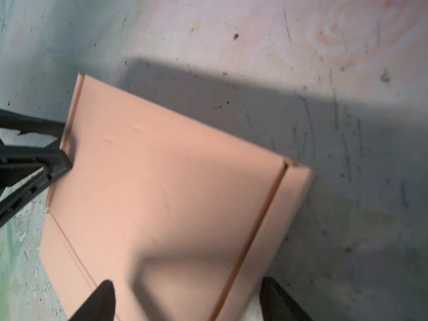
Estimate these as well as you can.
the box located at x=172, y=183 approach depth from fingertips:
0.8 inches
alignment offset from the gripper axis to the box located at x=172, y=183:
0.2 inches to the left, then 1.5 inches up
